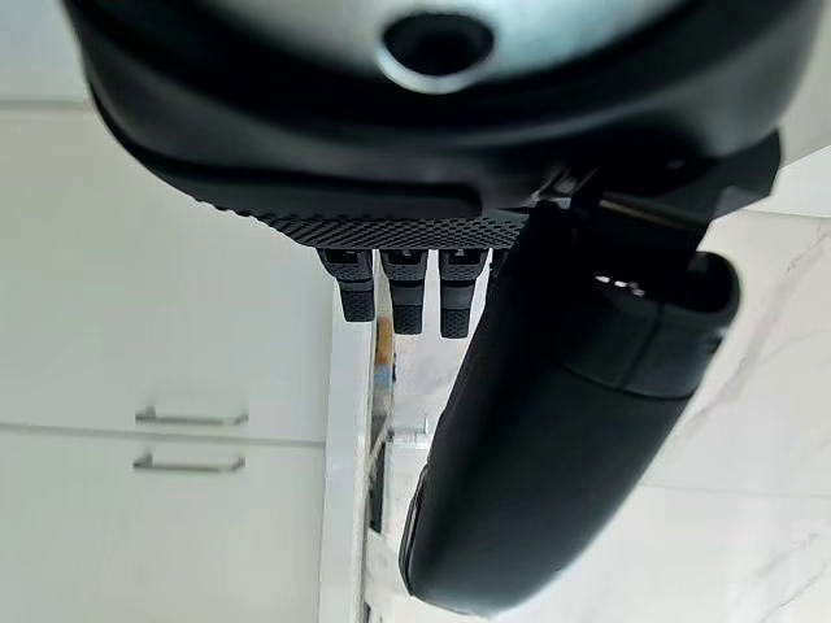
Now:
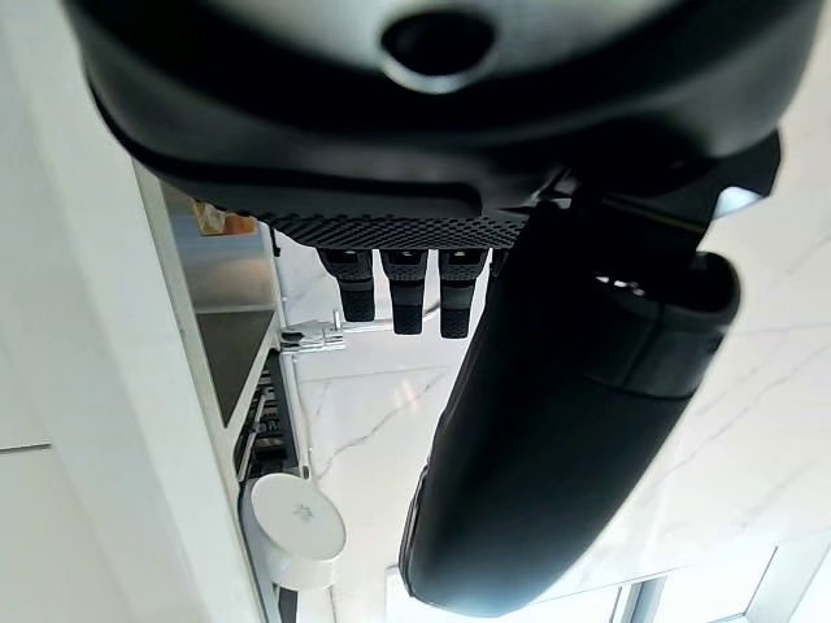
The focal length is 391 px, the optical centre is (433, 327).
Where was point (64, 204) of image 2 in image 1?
[365, 341]
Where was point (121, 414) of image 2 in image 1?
[355, 417]
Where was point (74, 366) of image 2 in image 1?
[345, 396]
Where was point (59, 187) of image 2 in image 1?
[365, 335]
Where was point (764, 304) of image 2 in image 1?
[808, 467]
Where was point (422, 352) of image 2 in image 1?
hidden
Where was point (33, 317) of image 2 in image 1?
[339, 376]
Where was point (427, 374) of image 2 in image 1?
hidden
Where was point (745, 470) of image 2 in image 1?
out of view
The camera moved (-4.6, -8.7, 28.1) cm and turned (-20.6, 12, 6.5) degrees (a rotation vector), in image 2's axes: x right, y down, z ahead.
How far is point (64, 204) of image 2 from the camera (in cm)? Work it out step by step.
Match in image 1: (365, 341)
Lens distortion: small
Corrected for the turn = (365, 341) rotated by (20.6, -12, -6.5) degrees = (263, 206)
Disparity in x = 263 - 64 = 199 px
Pixels from centre = 263 - 433 = -170 px
Depth = (focal length · move right - pixels from centre · move ahead) / disparity = (391 · (-4.6) - (-170) · 28.1) / 199 = (-1798.6 - (-4777)) / 199 = 2978.4 / 199 = 15.0 cm
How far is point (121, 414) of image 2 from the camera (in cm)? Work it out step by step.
Match in image 1: (355, 417)
Lens distortion: small
Corrected for the turn = (355, 417) rotated by (20.6, -12, -6.5) degrees = (270, 289)
Disparity in x = 270 - 121 = 149 px
Pixels from centre = 270 - 433 = -163 px
Depth = (focal length · move right - pixels from centre · move ahead) / disparity = (391 · (-4.6) - (-163) · 28.1) / 149 = (-1798.6 - (-4580.3)) / 149 = 2781.7 / 149 = 18.7 cm
